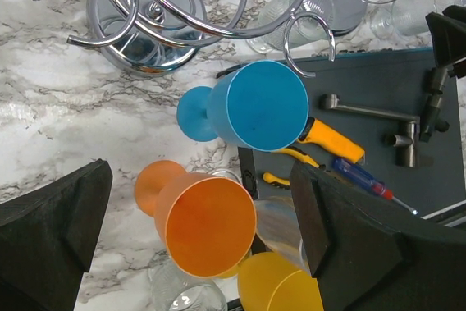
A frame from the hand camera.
Test item: indicate whether the small tumbler seen at (174, 285) is located left or right of the gripper.
=> left
Distance, please: fingertips to the blue cup.
=> about 8.6 in
